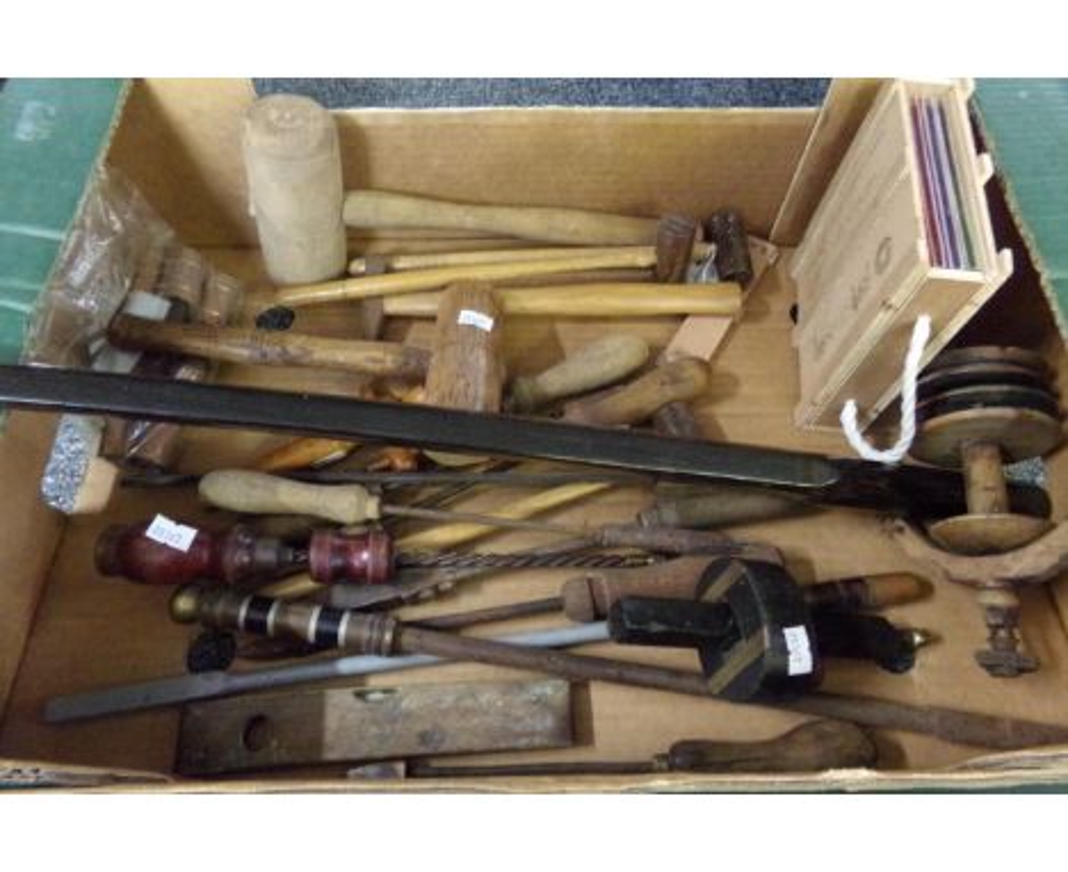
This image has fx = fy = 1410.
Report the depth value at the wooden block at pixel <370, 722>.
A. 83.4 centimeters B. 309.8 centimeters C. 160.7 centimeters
A
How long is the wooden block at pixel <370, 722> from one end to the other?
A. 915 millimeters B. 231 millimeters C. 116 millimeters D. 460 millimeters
B
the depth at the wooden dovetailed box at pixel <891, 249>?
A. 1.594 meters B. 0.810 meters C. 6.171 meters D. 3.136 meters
B
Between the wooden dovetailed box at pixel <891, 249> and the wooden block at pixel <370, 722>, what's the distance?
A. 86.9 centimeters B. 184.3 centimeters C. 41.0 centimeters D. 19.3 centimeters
C
